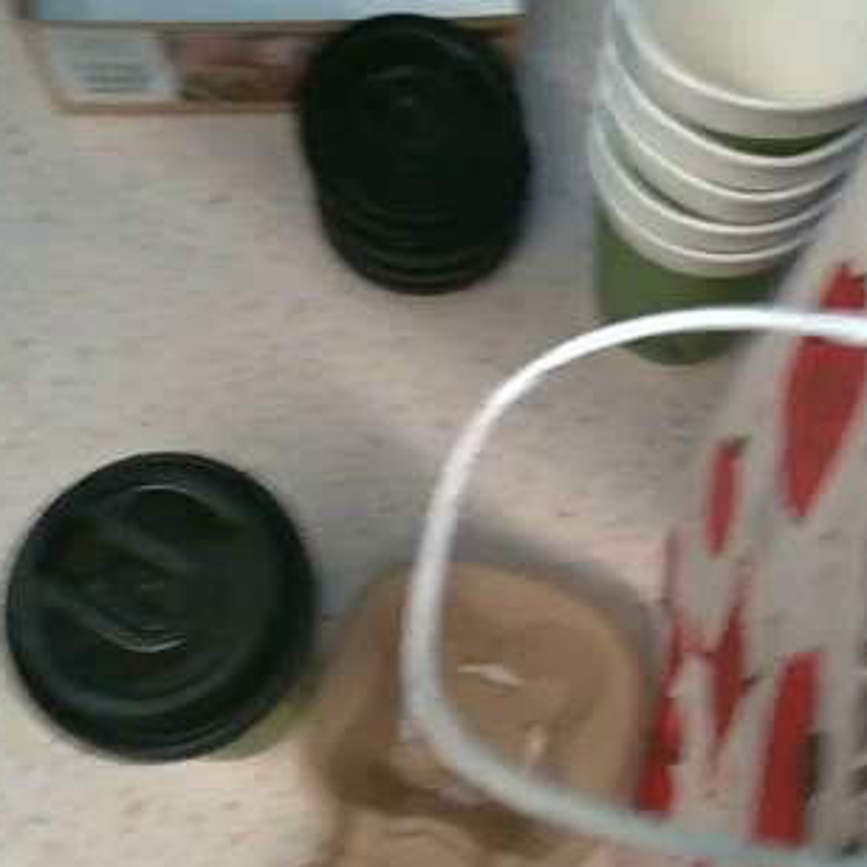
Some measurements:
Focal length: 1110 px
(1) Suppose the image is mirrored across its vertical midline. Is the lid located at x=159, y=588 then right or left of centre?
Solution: Right.
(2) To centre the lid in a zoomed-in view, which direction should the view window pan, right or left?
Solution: Left.
